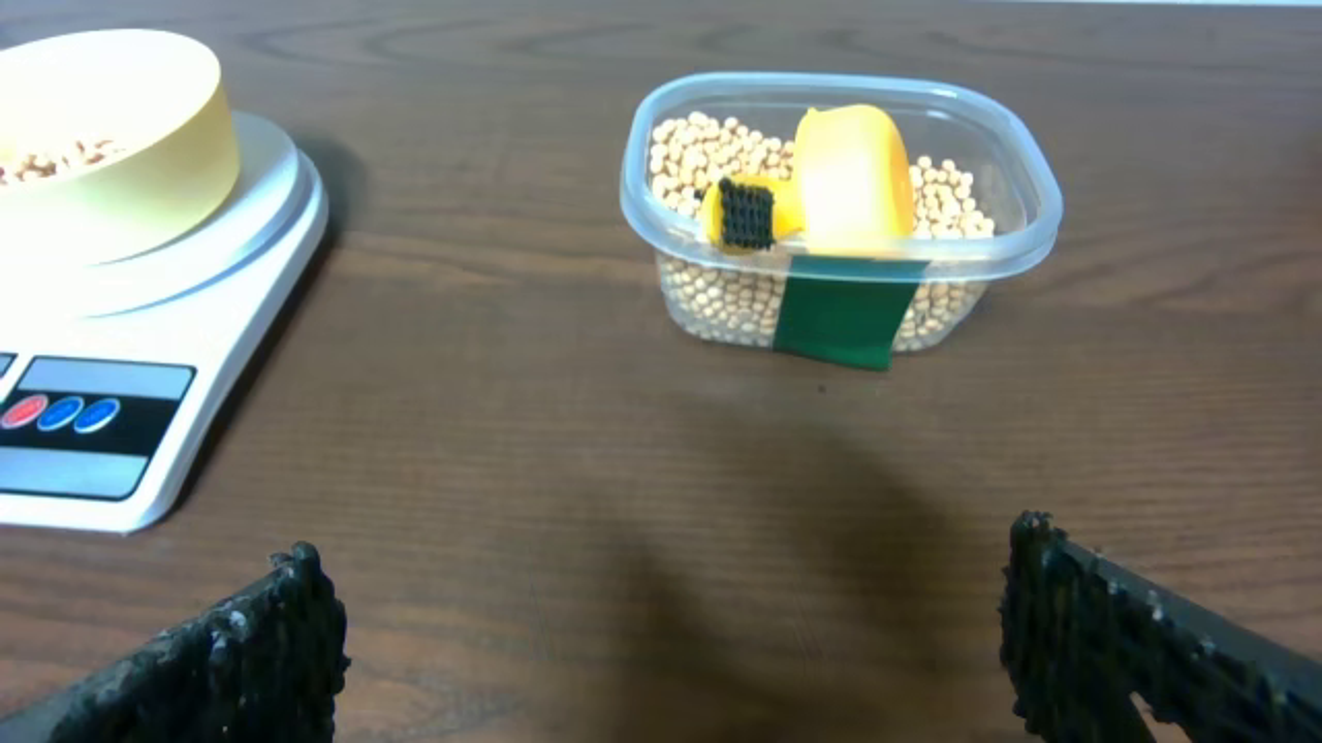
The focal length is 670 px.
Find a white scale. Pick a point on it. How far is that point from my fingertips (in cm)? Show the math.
Where the fingertips would meet: pixel (653, 614), depth ≈ 9.5 cm
White scale: pixel (131, 333), depth ≈ 26.3 cm
Ahead = object depth - fingertip depth = 26.3 - 9.5 = 16.8 cm
Right of the fingertips ≈ -20.7 cm
Down from the fingertips ≈ -4.9 cm
Distance = √(ahead² + right² + down²) = √(16.8² + (-20.7)² + (-4.9)²) = 27.1 cm
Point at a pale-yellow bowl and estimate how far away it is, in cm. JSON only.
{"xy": [120, 85], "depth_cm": 30.1}
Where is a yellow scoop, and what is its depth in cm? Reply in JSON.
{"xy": [841, 203], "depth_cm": 22.8}
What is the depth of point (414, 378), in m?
0.28
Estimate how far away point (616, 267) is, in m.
0.32
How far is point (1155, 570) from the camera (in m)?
0.22
